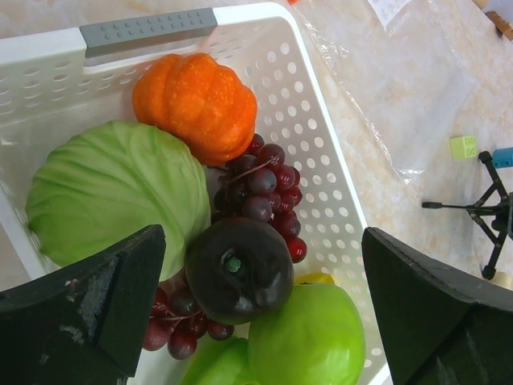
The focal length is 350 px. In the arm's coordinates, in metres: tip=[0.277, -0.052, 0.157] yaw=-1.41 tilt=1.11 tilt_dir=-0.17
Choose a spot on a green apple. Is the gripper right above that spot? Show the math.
Green apple: at (306, 338)
Spot straight below the gripper: (209, 237)
Offset right in the picture ~ 0.058 m
Offset up in the picture ~ -0.059 m
Picture right, in the arm's axes = (cos(yaw), sin(yaw)) = (cos(-1.41), sin(-1.41)) = (0.160, -0.987)
Picture up, in the arm's axes = (-sin(yaw), cos(yaw)) = (0.987, 0.160)
Move = offset right * picture right + offset up * picture up = 0.058 * (0.160, -0.987) + (-0.059) * (0.987, 0.160) = (-0.049, -0.067) m
Target = tip + move = (0.277, -0.052) + (-0.049, -0.067) = (0.228, -0.119) m
Length of the move = sqrt((-0.049)**2 + (-0.067)**2) = 0.083 m
Lined up (within 0.02 m)? 0.083 >= 0.02, so no
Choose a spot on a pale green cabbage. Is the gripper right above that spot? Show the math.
Pale green cabbage: at (118, 182)
Spot straight below the gripper: (209, 237)
Offset right in the picture ~ -0.047 m
Offset up in the picture ~ 0.027 m
Picture right, in the arm's axes = (cos(yaw), sin(yaw)) = (cos(-1.41), sin(-1.41)) = (0.160, -0.987)
Picture up, in the arm's axes = (-sin(yaw), cos(yaw)) = (0.987, 0.160)
Move = offset right * picture right + offset up * picture up = -0.047 * (0.160, -0.987) + 0.027 * (0.987, 0.160) = (0.019, 0.051) m
Target = tip + move = (0.277, -0.052) + (0.019, 0.051) = (0.296, -0.001) m
Length of the move = sqrt(0.019**2 + 0.051**2) = 0.054 m
Lined up (within 0.02 m)? 0.054 >= 0.02, so no
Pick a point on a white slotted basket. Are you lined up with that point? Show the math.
White slotted basket: at (25, 94)
Spot straight below the gripper: (209, 237)
Offset right in the picture ~ -0.091 m
Offset up in the picture ~ 0.077 m
Picture right, in the arm's axes = (cos(yaw), sin(yaw)) = (cos(-1.41), sin(-1.41)) = (0.160, -0.987)
Picture up, in the arm's axes = (-sin(yaw), cos(yaw)) = (0.987, 0.160)
Move = offset right * picture right + offset up * picture up = -0.091 * (0.160, -0.987) + 0.077 * (0.987, 0.160) = (0.061, 0.102) m
Target = tip + move = (0.277, -0.052) + (0.061, 0.102) = (0.338, 0.050) m
Length of the move = sqrt(0.061**2 + 0.102**2) = 0.119 m
Lined up (within 0.02 m)? 0.119 >= 0.02, so no
